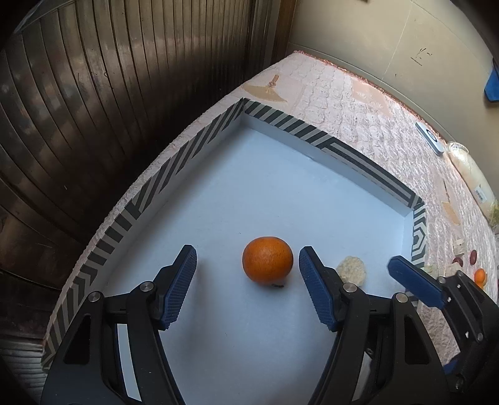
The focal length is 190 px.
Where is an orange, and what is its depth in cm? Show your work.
Position in the image: (267, 264)
Edge pixels: (241, 258), (293, 263)
Size in the image = √((293 - 241)² + (263 - 258)²) = 52 px
Actual size ≈ 3.3 cm
Distance from the camera = focal length × actual size / size in the image = 190 × 3.3 / 52 = 12.1 cm
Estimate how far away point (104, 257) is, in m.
0.106
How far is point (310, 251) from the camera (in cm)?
10.9
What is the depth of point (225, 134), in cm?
18.2
